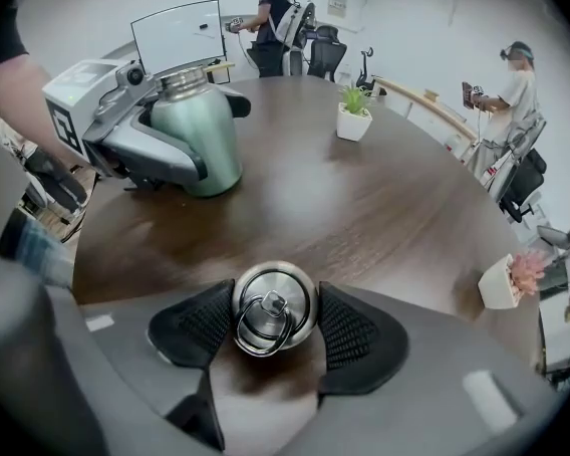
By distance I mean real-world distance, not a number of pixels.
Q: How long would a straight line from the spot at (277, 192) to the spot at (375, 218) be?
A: 12cm
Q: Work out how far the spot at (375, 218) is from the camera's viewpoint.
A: 16cm
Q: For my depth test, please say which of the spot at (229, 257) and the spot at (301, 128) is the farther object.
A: The spot at (301, 128)
